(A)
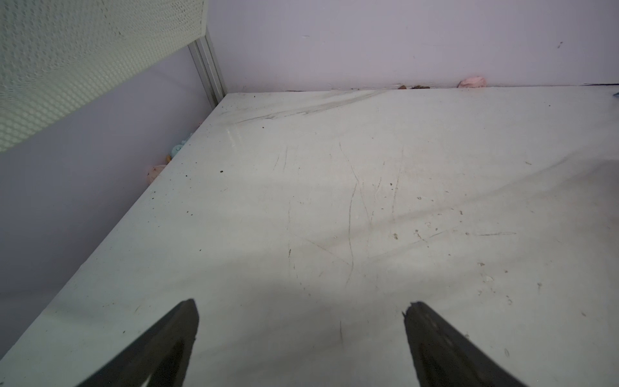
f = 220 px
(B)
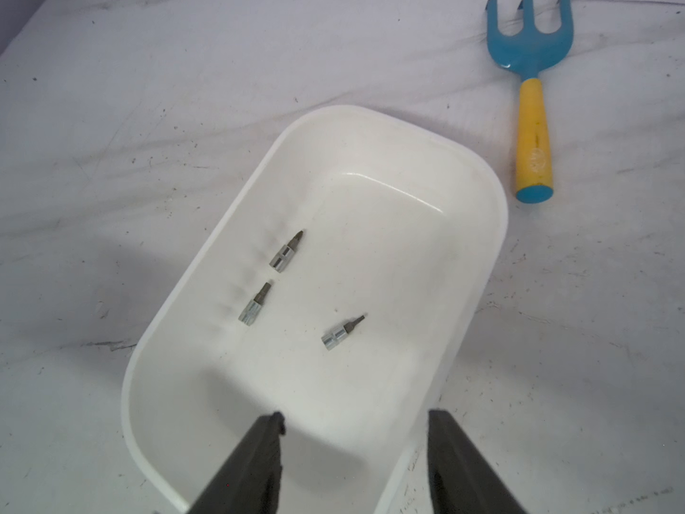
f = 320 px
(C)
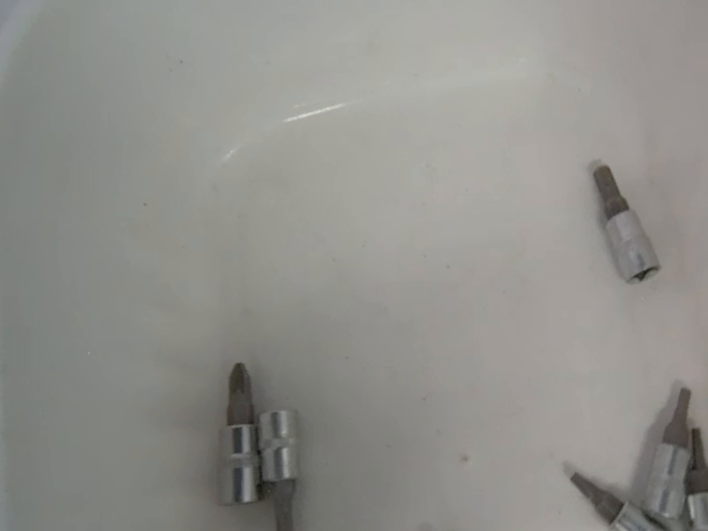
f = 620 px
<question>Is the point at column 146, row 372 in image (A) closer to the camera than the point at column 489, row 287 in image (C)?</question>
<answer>Yes</answer>
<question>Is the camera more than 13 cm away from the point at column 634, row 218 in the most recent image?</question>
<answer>Yes</answer>
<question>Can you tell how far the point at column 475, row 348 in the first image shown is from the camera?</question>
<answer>Approximately 6.7 cm</answer>
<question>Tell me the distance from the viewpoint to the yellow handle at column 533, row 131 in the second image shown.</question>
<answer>Approximately 24.5 cm</answer>
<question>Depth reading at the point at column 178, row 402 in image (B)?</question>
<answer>Approximately 22.2 cm</answer>
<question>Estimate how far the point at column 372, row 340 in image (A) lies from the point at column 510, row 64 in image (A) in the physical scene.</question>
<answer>Approximately 41.8 cm</answer>
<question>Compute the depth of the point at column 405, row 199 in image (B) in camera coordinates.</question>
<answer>Approximately 26.5 cm</answer>
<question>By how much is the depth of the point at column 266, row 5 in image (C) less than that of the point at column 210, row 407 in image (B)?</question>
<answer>5.7 cm</answer>
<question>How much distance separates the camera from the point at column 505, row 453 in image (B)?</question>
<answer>Approximately 20.5 cm</answer>
